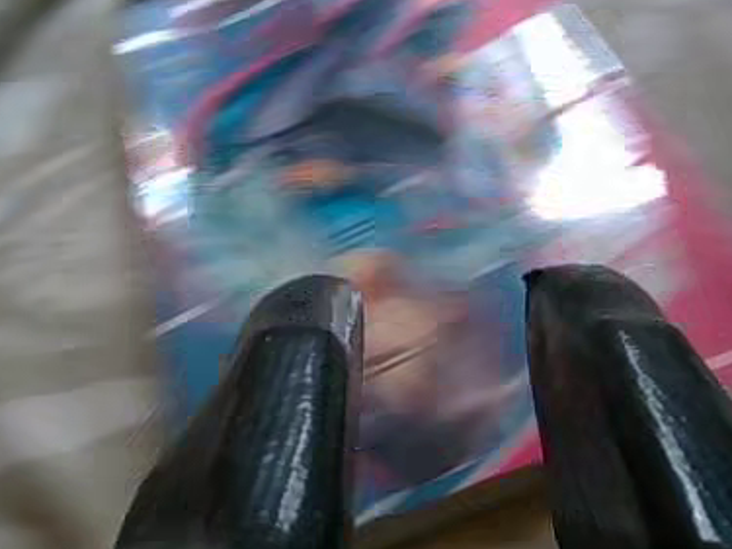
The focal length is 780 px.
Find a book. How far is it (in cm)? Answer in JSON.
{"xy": [412, 126], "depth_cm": 24.5}
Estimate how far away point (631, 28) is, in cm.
27.0
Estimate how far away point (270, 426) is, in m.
0.06
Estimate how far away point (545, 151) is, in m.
0.23
